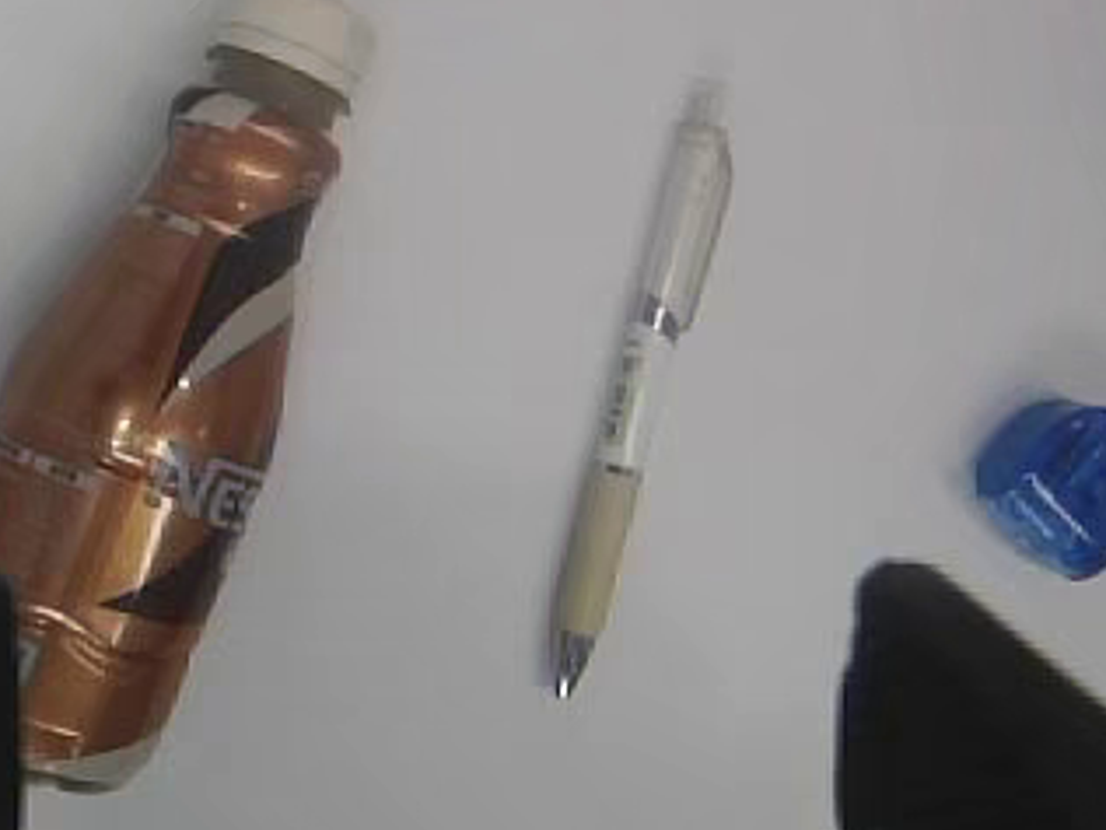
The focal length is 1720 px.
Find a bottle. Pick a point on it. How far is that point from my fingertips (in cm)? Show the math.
Where the fingertips would meet: pixel (434, 691), depth ≈ 12.0 cm
Bottle: pixel (106, 488), depth ≈ 32.6 cm
Ahead = object depth - fingertip depth = 32.6 - 12.0 = 20.6 cm
Right of the fingertips ≈ -5.8 cm
Down from the fingertips ≈ 1.6 cm
Distance = sqrt(ahead^2 + right^2 + down^2) = sqrt(20.6^2 + (-5.8)^2 + 1.6^2) = 21.5 cm
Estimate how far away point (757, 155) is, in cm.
41.8
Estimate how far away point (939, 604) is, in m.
0.111
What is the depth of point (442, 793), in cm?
40.0
